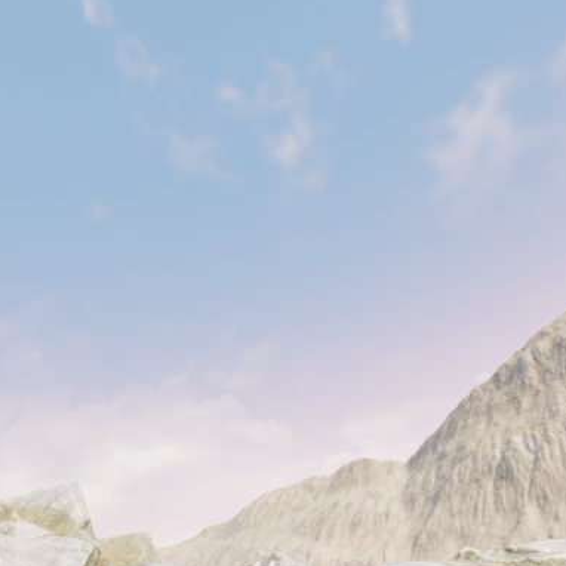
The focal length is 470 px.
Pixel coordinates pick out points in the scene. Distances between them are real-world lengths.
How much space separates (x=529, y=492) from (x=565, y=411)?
17.5m

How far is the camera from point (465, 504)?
2812 inches

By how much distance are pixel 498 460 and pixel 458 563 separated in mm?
55631

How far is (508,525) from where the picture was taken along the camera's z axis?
61.1m

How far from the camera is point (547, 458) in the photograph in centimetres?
6679

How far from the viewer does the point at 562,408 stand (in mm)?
75750

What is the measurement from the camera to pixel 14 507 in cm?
1900

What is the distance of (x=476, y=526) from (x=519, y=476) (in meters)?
10.0

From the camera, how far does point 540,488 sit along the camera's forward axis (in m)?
63.1

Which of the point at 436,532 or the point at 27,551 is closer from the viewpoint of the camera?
the point at 27,551

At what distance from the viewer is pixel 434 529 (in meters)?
71.3

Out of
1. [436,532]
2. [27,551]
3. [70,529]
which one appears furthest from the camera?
[436,532]

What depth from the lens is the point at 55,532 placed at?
17.5 meters

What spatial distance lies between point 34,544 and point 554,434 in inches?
2989

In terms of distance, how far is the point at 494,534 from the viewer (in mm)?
61072

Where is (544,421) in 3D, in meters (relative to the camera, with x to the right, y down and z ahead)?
(43.18, 23.55, 75.95)

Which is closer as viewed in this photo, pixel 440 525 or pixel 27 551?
pixel 27 551

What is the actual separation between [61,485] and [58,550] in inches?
152

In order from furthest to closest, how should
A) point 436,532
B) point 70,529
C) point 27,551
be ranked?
1. point 436,532
2. point 70,529
3. point 27,551

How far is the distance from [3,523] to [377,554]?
72360mm

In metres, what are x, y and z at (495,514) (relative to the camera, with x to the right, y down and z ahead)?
(30.91, 34.15, 64.81)

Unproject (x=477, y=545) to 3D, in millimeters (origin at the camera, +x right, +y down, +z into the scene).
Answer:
(26860, 36626, 60817)
